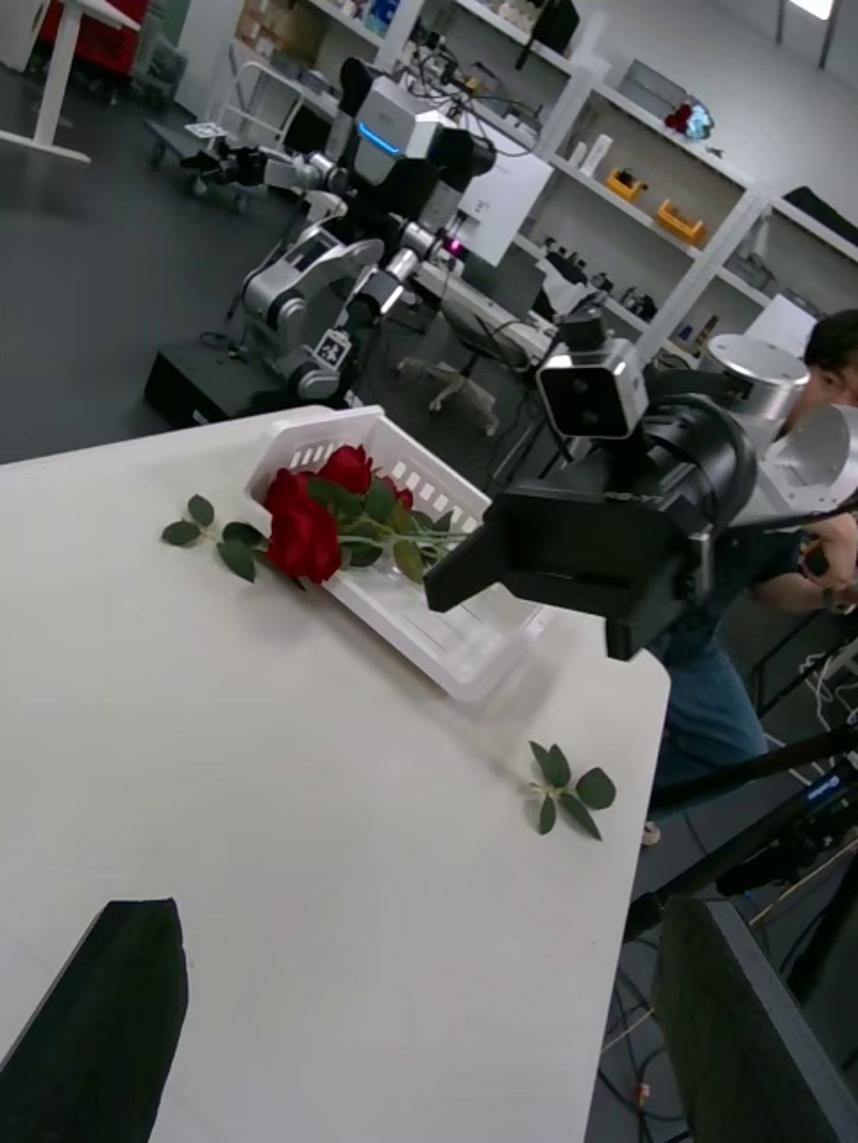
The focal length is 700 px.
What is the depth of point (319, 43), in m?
5.770
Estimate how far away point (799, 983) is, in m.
1.332
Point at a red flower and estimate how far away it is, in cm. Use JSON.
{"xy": [353, 470], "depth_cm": 80.1}
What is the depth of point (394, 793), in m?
0.614
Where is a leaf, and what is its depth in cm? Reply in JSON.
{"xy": [597, 788], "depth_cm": 75.5}
